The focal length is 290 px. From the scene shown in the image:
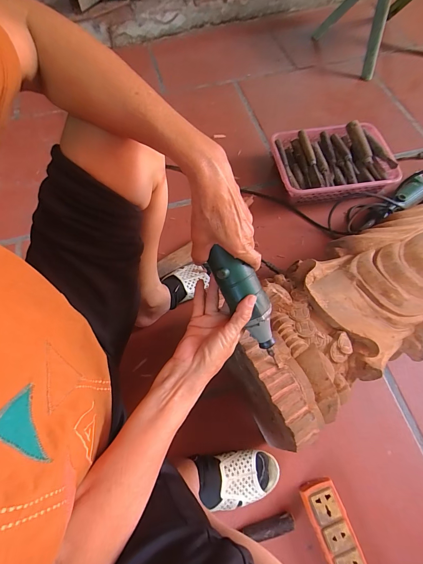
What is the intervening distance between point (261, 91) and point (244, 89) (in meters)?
0.065

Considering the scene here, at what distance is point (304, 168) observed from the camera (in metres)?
0.796

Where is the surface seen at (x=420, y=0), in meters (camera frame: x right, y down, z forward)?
(0.860, -1.155, 1.176)

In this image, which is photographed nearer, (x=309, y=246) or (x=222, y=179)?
(x=222, y=179)

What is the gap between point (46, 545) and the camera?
0.212 metres

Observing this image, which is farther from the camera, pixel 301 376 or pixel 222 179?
pixel 301 376

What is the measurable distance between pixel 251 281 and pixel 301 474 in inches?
17.26

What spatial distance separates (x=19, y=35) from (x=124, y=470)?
1.365 feet

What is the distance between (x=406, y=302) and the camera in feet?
1.634

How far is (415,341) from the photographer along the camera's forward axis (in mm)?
520

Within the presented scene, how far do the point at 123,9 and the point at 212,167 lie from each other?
1.463m

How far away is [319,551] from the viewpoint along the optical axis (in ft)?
1.656

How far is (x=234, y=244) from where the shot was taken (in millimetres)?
330

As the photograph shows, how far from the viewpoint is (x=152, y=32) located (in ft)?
3.873

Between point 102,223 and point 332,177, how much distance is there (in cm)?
68.5

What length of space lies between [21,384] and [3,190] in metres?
0.851

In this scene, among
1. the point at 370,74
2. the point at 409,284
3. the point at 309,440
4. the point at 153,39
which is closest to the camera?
the point at 309,440

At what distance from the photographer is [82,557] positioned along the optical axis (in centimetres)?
24.8

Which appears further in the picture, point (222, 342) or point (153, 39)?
point (153, 39)

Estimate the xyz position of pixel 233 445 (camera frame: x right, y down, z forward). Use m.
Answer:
(0.045, 0.328, 0.573)

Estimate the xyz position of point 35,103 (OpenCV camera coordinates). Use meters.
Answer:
(-0.640, -0.653, 1.044)

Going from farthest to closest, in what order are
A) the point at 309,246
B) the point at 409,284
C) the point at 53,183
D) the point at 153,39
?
the point at 153,39, the point at 309,246, the point at 409,284, the point at 53,183

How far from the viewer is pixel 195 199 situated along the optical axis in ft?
0.990
